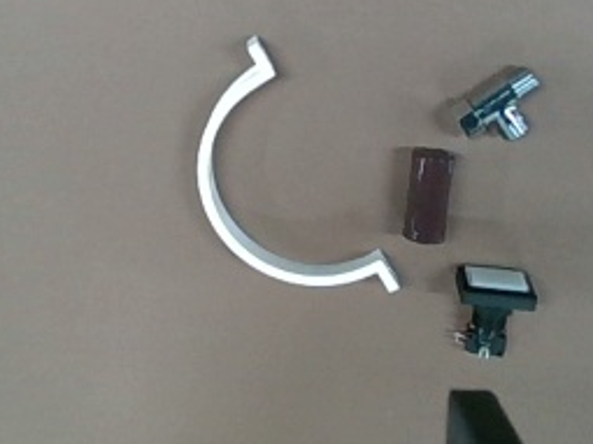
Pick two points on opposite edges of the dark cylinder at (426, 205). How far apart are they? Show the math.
Real size: about 6.5 cm
Endpoints: (422, 243), (434, 149)
Size in the image = sqrt((434 - 422)^2 + (243 - 149)^2) = 95 px
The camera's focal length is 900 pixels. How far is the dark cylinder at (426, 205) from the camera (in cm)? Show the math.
Distance from the camera = focal length * real size / size in the image = 900 * 6.5 / 95 = 61.6 cm
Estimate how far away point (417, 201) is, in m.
0.609
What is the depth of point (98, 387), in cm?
68.2
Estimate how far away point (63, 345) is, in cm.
67.7
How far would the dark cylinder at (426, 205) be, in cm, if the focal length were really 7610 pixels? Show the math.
Distance from the camera = focal length * real size / size in the image = 7610 * 6.5 / 95 = 520.7 cm
